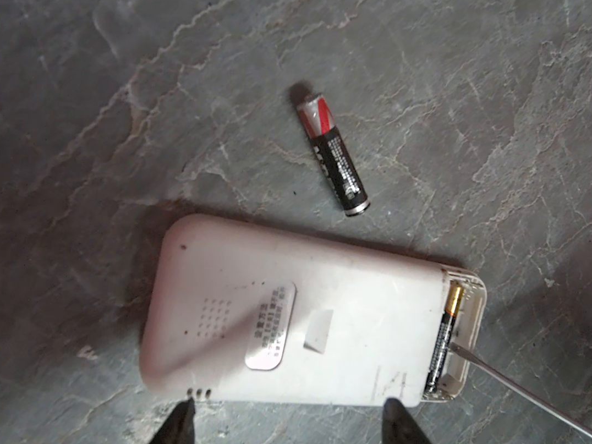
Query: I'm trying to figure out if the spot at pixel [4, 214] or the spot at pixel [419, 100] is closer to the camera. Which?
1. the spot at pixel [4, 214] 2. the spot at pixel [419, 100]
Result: 1. the spot at pixel [4, 214]
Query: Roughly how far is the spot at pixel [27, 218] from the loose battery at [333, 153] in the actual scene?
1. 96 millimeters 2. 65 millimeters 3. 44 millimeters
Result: 1. 96 millimeters
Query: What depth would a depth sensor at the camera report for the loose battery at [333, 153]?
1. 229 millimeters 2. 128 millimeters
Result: 2. 128 millimeters
